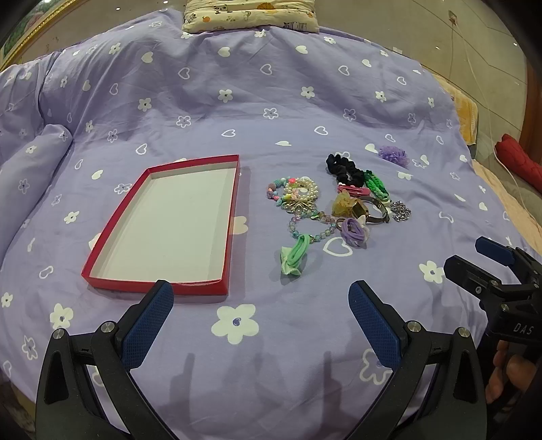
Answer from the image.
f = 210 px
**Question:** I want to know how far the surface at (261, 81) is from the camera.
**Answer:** 51.7 cm

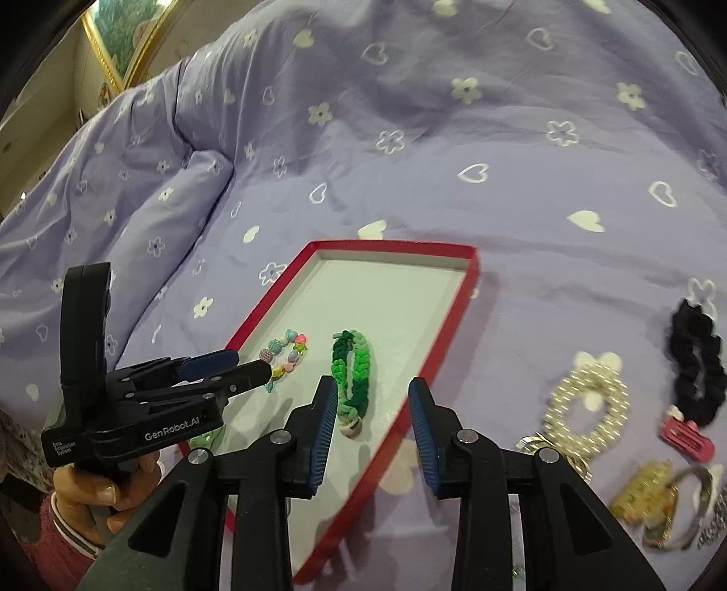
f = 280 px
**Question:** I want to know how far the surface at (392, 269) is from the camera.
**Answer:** 28.0 cm

